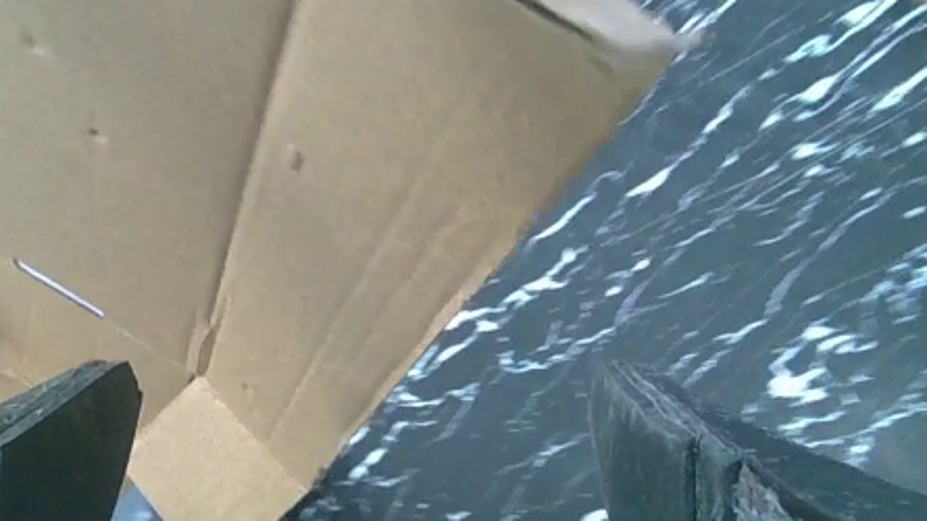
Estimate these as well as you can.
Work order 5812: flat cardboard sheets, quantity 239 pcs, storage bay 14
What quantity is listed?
239 pcs

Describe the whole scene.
Creased brown cardboard fills the upper left, with a small flap at its lower end and a thin, light-colored strip on its left part. It rests on a dark grey surface with white, marble-like veins. Two dark, worn gripper fingers reach in from the lower left and lower right.

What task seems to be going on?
Possibly handling or folding cardboard

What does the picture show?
A brown cardboard box or piece of folded cardboard lies on a dark surface with white marble-like streaks, seen between two dark gripper fingers.

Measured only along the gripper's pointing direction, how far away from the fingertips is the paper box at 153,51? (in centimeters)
roughly 3.6 cm

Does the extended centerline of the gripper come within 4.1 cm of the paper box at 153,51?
no

